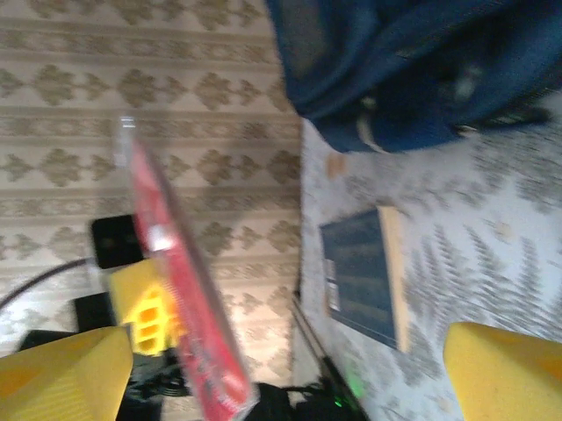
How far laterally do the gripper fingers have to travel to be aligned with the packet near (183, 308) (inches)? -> Lining my fingers up with the packet near (183, 308) takes a sideways move of 2 inches to the left.
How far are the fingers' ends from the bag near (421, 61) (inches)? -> From the fingertips, the distance to the bag near (421, 61) comes to 7 inches.
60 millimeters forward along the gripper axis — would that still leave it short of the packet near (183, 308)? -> no
